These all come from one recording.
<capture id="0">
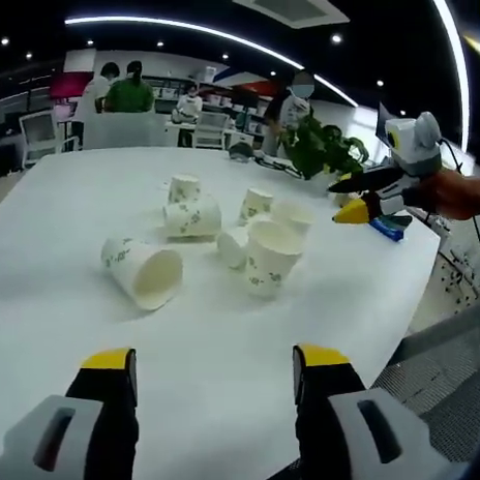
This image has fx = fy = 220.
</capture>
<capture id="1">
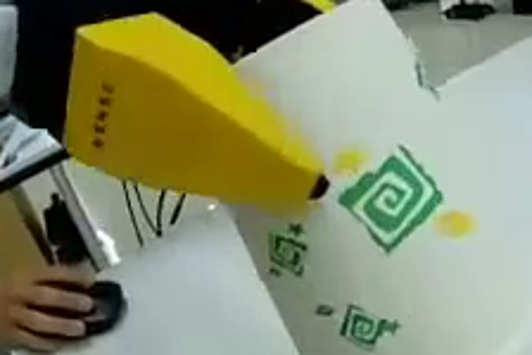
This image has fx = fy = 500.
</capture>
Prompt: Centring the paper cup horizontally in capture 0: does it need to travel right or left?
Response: right

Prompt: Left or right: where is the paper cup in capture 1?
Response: right

